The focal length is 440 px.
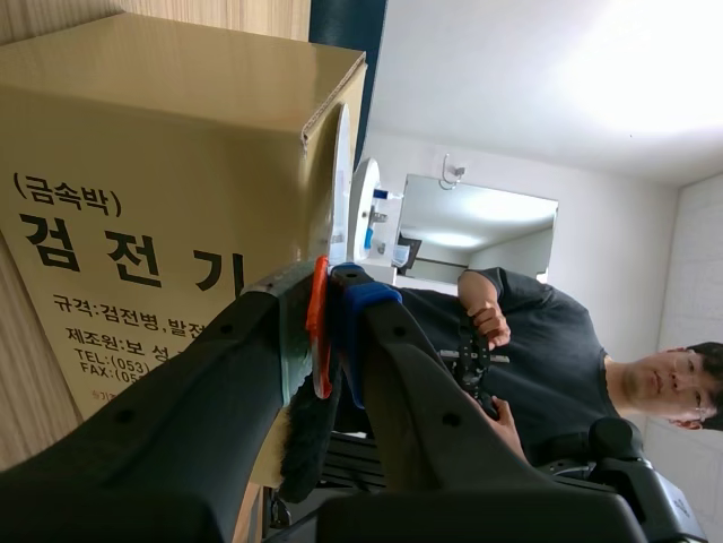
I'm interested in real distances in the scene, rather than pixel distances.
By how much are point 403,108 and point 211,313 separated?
245.8 centimetres

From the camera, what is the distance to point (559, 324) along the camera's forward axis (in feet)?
3.639

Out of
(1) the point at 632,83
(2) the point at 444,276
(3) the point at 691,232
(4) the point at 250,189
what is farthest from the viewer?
(2) the point at 444,276

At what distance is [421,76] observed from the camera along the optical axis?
2.072m

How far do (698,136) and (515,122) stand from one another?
2.773 ft

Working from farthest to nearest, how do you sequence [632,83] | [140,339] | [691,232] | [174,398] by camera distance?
[691,232]
[632,83]
[140,339]
[174,398]

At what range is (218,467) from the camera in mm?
75

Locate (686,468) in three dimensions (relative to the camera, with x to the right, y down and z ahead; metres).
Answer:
(1.638, 1.029, 2.245)

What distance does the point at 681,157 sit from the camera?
2.318 meters

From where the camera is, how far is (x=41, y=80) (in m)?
0.118

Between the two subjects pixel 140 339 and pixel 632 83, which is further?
pixel 632 83

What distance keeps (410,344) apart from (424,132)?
8.993 feet

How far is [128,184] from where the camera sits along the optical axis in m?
0.126

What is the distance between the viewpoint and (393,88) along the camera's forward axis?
2237 mm

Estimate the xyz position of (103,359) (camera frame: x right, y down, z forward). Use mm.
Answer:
(-108, 37, 179)

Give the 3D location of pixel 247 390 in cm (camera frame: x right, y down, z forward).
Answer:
(-2.3, 2.4, 8.6)

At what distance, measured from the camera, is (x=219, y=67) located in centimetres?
14.7

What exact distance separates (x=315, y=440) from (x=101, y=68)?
155 mm

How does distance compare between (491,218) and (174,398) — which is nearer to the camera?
(174,398)

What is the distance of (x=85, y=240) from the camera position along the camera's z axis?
0.142 meters

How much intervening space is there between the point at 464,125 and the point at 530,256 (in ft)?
3.206

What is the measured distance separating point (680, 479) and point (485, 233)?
172.7cm

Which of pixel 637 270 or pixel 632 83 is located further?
pixel 637 270
